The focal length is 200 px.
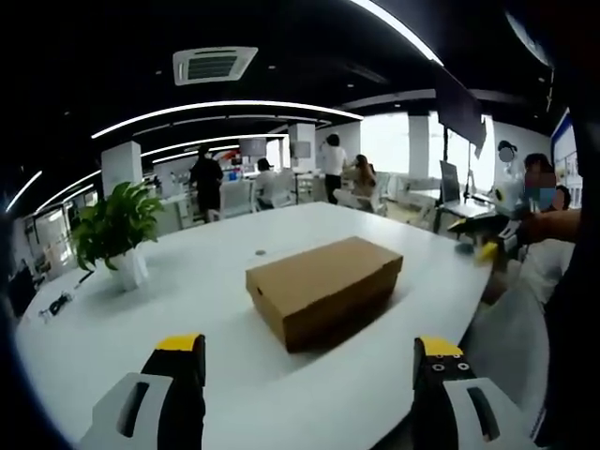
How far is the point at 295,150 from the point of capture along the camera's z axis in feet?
11.303

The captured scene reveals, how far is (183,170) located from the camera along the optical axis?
526.9cm

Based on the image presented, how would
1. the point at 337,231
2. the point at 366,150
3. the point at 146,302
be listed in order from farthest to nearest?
the point at 366,150 > the point at 337,231 > the point at 146,302

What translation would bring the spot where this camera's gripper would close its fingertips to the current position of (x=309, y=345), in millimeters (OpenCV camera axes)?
(1, 122, 189)

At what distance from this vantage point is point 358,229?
2.796ft

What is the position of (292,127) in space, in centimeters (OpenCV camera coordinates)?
(-53.0, -357.8, 520.1)

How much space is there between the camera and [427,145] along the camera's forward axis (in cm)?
348.0

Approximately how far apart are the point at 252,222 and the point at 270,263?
2.234ft

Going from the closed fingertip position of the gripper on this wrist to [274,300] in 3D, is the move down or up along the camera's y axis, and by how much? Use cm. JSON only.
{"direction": "down", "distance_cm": 3.3}

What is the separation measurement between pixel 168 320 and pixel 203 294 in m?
0.121

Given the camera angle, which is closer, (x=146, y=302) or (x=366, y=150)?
(x=146, y=302)

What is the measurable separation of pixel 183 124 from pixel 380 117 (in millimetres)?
5276

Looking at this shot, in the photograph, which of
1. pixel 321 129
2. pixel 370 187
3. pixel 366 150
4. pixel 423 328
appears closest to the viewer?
pixel 423 328

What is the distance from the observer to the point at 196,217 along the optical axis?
8.971 ft

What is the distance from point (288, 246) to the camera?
28.02 inches

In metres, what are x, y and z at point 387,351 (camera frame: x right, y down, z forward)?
(0.132, 0.180, 0.286)

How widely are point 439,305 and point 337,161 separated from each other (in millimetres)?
3209

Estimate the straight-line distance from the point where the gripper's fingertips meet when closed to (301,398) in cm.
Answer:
18.9

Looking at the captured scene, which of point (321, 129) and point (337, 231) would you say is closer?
point (337, 231)

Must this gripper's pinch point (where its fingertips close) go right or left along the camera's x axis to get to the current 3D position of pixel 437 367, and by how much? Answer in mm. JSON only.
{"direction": "right", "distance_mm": 61}

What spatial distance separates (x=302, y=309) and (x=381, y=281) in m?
0.192

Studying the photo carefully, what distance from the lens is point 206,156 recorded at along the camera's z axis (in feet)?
7.611

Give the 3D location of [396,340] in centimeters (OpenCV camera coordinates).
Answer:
(15.4, 17.1, 30.4)

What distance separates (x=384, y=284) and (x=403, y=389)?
22.9cm

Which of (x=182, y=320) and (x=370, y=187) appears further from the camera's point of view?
(x=370, y=187)

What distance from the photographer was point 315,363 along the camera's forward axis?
27.7 centimetres

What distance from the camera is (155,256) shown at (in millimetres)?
656
